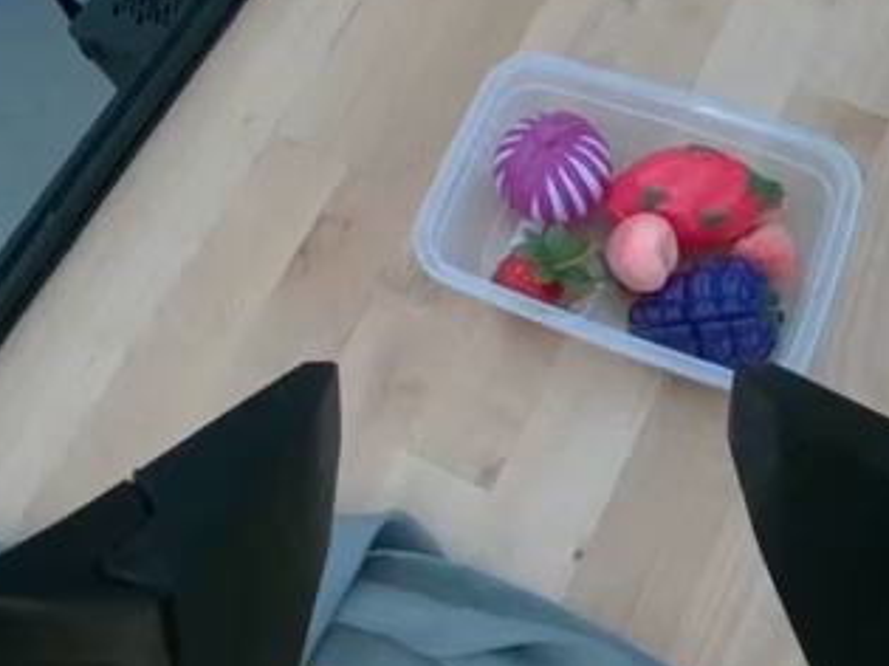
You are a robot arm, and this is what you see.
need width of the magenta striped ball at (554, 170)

5.3 centimeters

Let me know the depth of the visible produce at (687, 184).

39.6 centimeters

